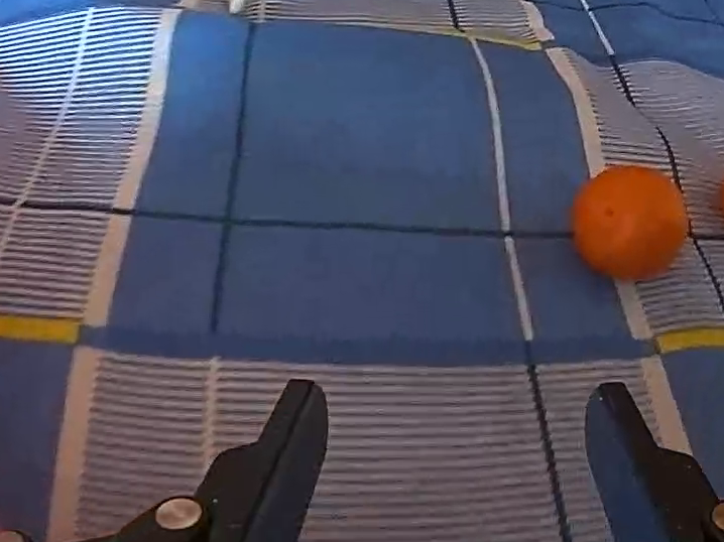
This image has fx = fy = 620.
Input: I'd like to know the width of the orange located at (630,223). Report lengths in millimeters.
Output: 39 millimetres
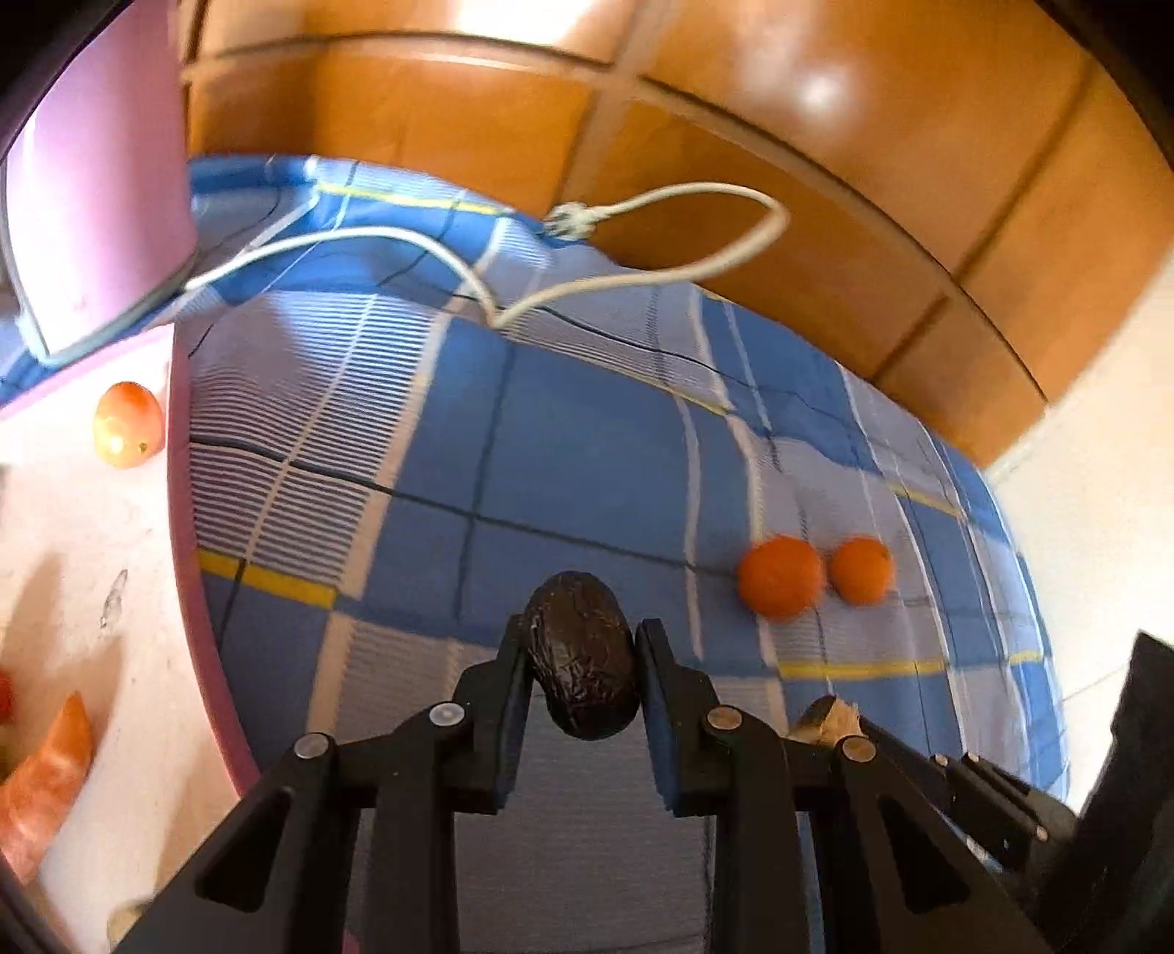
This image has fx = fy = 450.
Input: I'd like to know the width of the dark wrinkled fruit. Report lengths in millimeters.
Output: 24 millimetres
